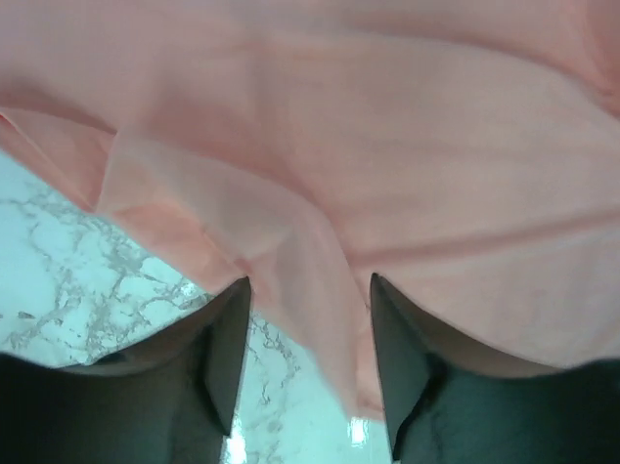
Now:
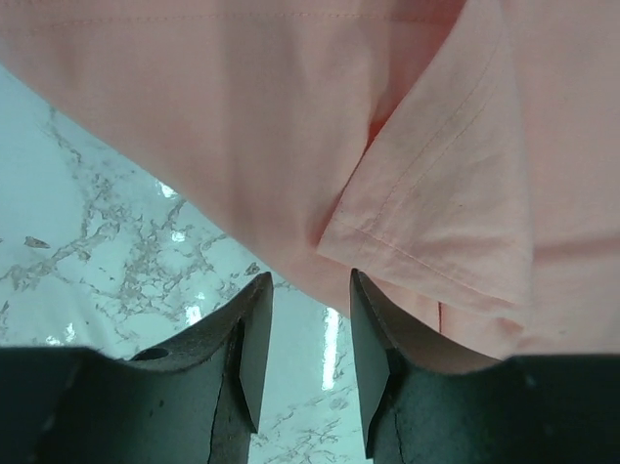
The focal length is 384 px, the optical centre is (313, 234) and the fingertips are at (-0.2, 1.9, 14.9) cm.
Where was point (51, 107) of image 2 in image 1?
[29, 229]
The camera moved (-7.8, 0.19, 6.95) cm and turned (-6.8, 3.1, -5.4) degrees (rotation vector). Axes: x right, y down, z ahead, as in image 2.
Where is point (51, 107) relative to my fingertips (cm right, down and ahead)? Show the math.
Match in image 1: (29, 229)
Lens distortion: small
Without the rotation = (29, 229) rotated by (6.8, -3.1, 5.4) degrees = (-5, 153)
Parallax in x = -5 − 51 = -56 px
Pixels from centre = -5 − 313 = -318 px
Depth = (focal length × move right − pixels from centre × move ahead) / parallax = (384 × (-7.8) − (-318) × 6.95) / (-56) = (-2995.2 − (-2210.1)) / (-56) = -785.1 / (-56) = 14.0 cm
Right of the camera ≈ -9.7 cm
Down from the camera ≈ -4.7 cm
From the fingertips = (right, down, depth) − fingertips = (-9.7, -4.7, 14.0) − (-0.2, 1.9, 14.9) = (-9.5, -6.6, -0.9) cm
Is that point where the fingertips would close? no
